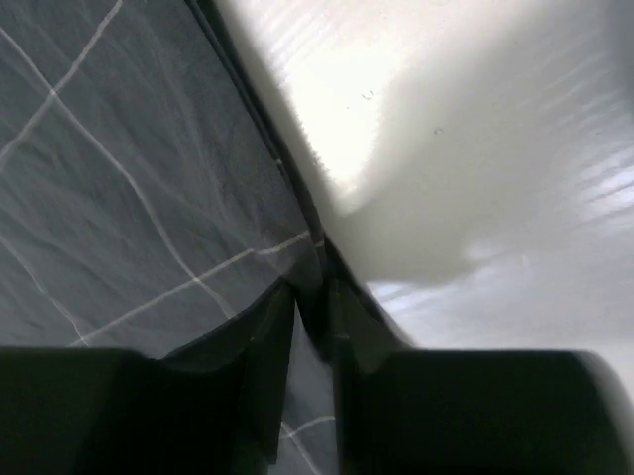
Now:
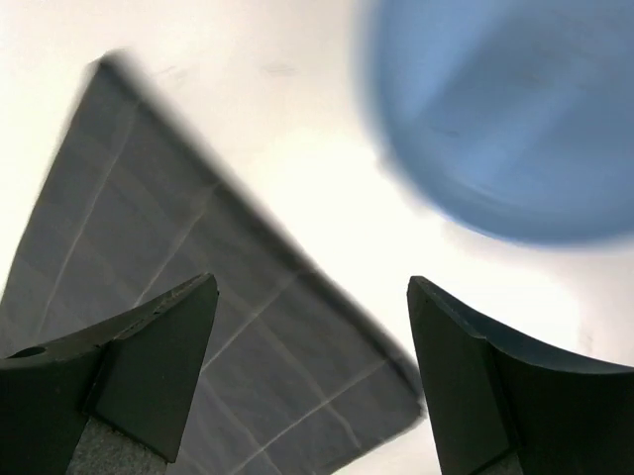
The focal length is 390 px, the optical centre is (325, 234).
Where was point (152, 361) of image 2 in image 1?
on the gripper
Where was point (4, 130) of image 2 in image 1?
out of view
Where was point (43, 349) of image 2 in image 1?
on the gripper
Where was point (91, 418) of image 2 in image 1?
on the gripper
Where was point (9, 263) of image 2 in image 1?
out of view
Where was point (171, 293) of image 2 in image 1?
on the gripper
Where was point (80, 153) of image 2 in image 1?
out of view
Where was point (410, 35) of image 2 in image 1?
out of view
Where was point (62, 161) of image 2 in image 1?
out of view
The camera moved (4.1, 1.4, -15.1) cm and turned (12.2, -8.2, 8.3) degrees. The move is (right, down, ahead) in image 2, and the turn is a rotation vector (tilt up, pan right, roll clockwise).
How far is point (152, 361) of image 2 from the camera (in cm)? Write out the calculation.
In image 1: it moves with the camera, so can't triangulate
Depth ~ 9.7 cm
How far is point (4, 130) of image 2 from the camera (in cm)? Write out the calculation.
In image 1: out of view, so can't triangulate
Depth ~ 37.8 cm
